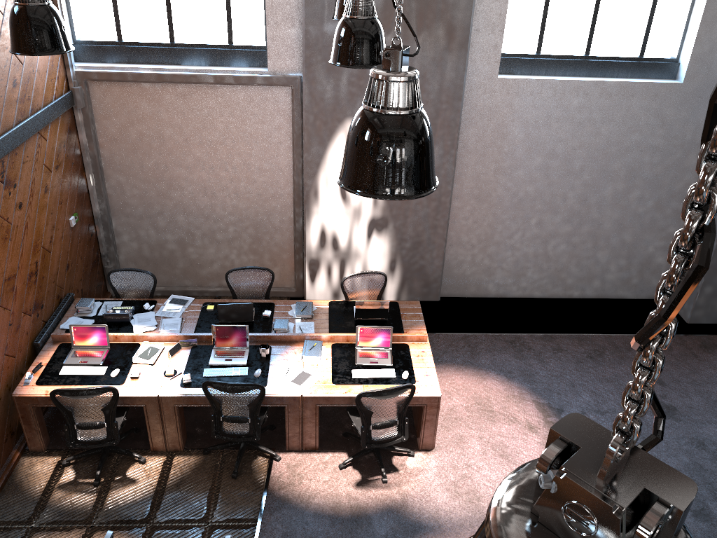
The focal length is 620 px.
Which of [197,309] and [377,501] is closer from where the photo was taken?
[377,501]

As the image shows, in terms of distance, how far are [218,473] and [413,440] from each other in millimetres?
2022

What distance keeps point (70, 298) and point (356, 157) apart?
5.84 metres

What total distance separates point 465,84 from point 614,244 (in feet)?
10.6

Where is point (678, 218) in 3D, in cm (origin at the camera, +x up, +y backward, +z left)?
(71, -866, -447)

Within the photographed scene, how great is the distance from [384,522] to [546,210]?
4.83 m

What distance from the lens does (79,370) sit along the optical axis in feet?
20.3

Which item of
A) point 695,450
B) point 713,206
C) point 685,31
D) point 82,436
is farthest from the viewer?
point 685,31

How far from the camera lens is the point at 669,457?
648cm

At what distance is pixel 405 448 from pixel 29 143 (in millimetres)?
4976

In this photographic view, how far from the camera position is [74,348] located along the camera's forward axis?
21.3ft

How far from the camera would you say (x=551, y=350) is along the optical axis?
8.05 meters

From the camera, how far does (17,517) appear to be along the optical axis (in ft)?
18.3

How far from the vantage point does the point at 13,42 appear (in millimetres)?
4503

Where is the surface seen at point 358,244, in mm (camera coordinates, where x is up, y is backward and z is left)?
(323, -8291, 5)

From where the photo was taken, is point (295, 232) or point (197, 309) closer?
point (197, 309)

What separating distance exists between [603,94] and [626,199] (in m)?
1.55

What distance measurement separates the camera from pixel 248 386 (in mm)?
5665

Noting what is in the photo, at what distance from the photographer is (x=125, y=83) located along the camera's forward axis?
24.5ft

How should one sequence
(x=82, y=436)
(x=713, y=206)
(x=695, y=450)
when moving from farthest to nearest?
(x=695, y=450)
(x=82, y=436)
(x=713, y=206)

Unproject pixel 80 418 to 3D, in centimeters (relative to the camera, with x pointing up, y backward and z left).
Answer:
(-137, -570, 255)

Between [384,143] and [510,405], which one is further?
[510,405]

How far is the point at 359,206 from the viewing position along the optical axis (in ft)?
26.3
